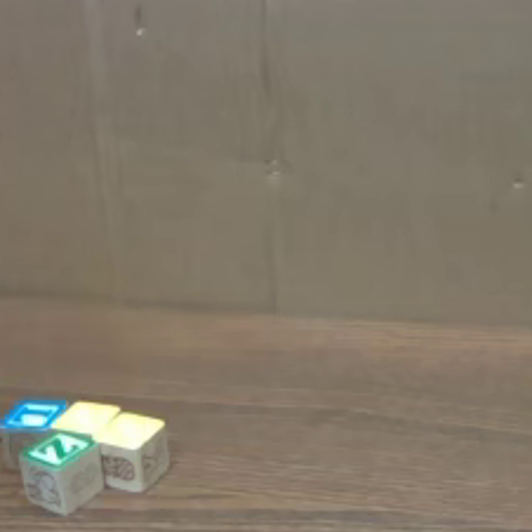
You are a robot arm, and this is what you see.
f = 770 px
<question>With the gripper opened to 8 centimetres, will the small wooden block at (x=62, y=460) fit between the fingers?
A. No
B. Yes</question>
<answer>B</answer>
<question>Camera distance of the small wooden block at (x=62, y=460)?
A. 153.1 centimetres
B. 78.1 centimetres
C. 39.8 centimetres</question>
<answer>C</answer>
